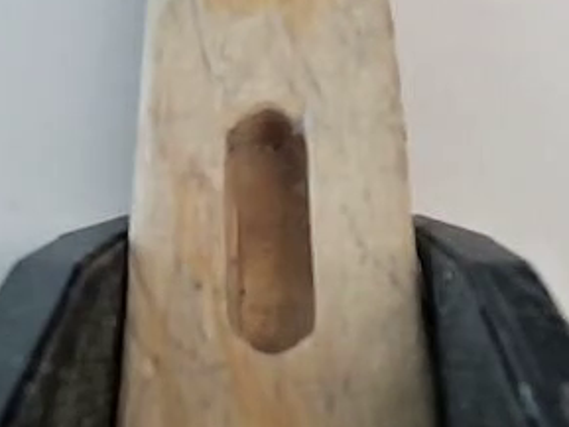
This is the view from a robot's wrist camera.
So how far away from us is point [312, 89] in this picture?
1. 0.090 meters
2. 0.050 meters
1
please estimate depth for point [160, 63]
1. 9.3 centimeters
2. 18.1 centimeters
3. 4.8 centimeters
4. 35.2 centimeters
1
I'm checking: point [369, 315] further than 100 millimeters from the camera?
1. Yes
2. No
2
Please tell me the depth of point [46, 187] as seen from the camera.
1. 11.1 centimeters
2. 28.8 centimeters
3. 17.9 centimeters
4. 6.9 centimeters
1
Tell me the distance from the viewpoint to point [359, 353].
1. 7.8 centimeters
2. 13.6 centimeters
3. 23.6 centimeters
1
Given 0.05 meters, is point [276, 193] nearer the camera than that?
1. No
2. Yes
1
